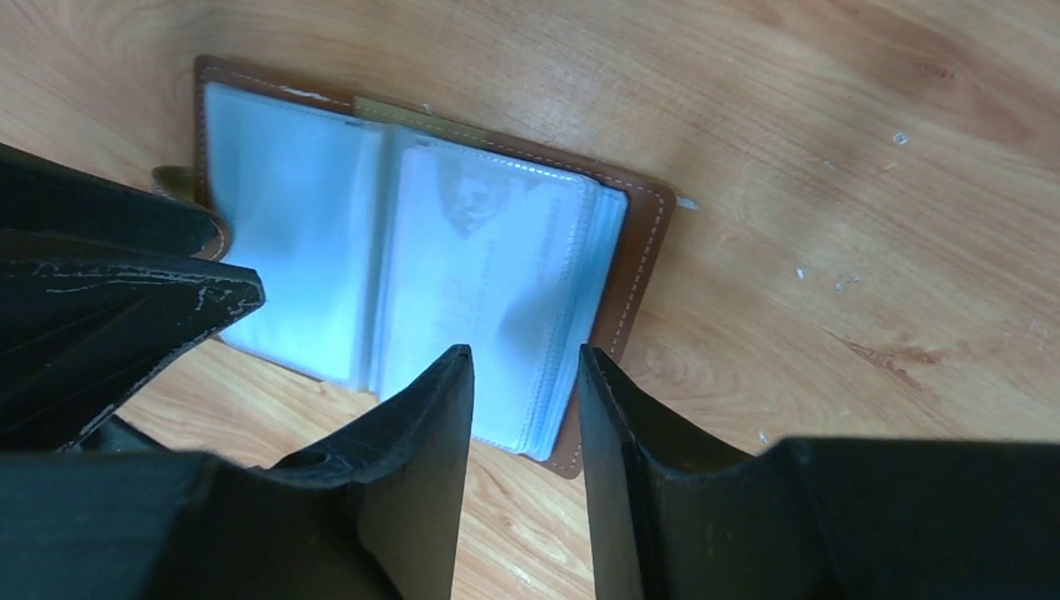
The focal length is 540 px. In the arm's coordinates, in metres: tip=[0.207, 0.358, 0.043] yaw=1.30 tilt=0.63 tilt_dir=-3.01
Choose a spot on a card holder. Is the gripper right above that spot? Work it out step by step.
Card holder: at (435, 234)
Where the gripper would land: (523, 336)
Gap right in the image ~ -0.026 m
Gap up in the image ~ 0.031 m
Image right, in the arm's axes = (cos(yaw), sin(yaw)) = (cos(1.30), sin(1.30)) = (0.267, 0.964)
Image up, in the arm's axes = (-sin(yaw), cos(yaw)) = (-0.964, 0.267)
Move = gap right * image right + gap up * image up = -0.026 * (0.267, 0.964) + 0.031 * (-0.964, 0.267) = (-0.037, -0.017) m
Goal = tip + move = (0.207, 0.358) + (-0.037, -0.017) = (0.170, 0.341) m
Distance to move = sqrt((-0.037)**2 + (-0.017)**2) = 0.041 m
Lined up (within 0.02 m)? 0.041 >= 0.02, so no
